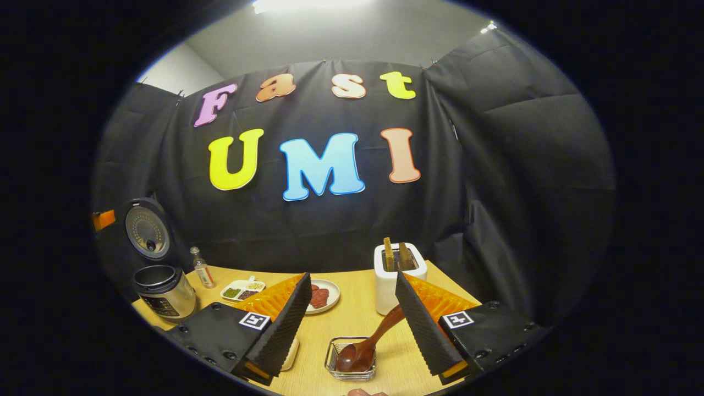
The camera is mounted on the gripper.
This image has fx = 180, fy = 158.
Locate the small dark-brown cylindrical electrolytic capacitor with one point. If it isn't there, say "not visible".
not visible
Compute the depth of the point at (241, 270) in camera coordinates. Reply in plain English.
The distance from the camera to the point at (241, 270) is 65.2 cm.
Are the camera and the point at (386, 204) separated by more than 150 cm?
No.
